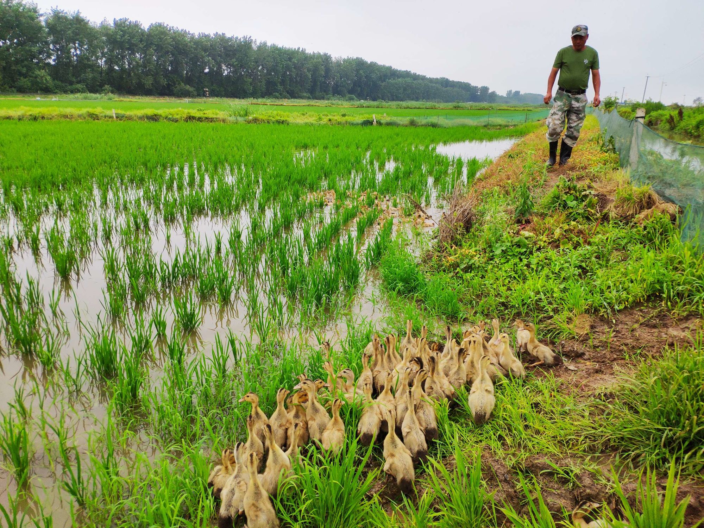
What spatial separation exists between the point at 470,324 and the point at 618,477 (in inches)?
64.3

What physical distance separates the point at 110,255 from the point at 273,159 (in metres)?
6.01

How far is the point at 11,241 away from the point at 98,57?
184ft

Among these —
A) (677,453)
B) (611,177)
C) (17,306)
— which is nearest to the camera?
(677,453)

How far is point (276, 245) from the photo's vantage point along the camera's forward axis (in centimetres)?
433

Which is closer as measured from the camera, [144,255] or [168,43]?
[144,255]

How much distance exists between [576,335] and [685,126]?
354 inches

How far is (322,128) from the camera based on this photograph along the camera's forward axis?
1817cm

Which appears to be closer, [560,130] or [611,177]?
[611,177]

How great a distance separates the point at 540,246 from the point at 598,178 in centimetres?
240

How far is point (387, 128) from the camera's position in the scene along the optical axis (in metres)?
19.1

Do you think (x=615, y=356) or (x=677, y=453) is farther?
(x=615, y=356)

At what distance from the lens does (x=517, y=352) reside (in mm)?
2840

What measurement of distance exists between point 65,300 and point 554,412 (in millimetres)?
3993

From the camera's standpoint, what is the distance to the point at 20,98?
101ft

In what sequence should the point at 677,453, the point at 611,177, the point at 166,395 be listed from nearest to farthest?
the point at 677,453, the point at 166,395, the point at 611,177

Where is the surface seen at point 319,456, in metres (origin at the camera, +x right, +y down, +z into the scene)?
(-0.15, 0.88, 1.81)

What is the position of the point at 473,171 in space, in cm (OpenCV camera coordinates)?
(277, -212, 898)

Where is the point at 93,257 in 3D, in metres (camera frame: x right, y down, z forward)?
(-2.85, -0.07, 4.34)

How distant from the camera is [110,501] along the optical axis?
5.69ft

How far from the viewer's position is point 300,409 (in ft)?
6.81

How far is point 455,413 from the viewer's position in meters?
2.37

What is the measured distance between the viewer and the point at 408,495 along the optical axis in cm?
186
